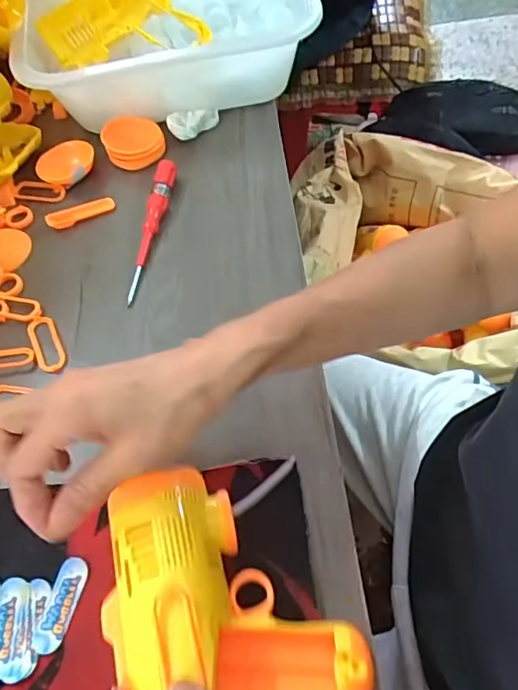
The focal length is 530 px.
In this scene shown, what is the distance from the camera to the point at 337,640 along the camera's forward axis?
0.947 ft

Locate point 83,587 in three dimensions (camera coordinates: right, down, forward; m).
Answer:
(-0.108, 0.148, 0.337)

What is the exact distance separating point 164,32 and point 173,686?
0.560 meters

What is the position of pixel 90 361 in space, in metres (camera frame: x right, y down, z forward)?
(-0.133, 0.013, 0.423)

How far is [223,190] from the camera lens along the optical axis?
496mm

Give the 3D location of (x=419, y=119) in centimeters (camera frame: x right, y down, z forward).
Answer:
(26.3, -37.1, 85.3)

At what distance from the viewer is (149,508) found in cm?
30.1

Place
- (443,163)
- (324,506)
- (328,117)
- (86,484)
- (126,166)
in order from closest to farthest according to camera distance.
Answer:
(86,484) → (324,506) → (126,166) → (443,163) → (328,117)

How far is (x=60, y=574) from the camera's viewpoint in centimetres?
34.0

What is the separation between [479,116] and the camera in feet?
2.815

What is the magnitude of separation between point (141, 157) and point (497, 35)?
1.602 metres

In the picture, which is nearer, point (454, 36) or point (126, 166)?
point (126, 166)

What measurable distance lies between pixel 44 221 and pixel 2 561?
0.290m

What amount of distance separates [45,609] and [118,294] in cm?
23.2

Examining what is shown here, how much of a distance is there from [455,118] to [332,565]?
0.770 metres

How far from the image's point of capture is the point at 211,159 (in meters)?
0.515

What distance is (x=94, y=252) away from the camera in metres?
0.469

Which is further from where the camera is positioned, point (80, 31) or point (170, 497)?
point (80, 31)

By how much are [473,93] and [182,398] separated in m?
0.851

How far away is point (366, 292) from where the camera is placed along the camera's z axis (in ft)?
1.030

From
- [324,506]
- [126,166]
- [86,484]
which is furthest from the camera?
[126,166]

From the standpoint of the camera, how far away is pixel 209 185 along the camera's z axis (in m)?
0.498

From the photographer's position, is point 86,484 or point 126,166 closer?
point 86,484
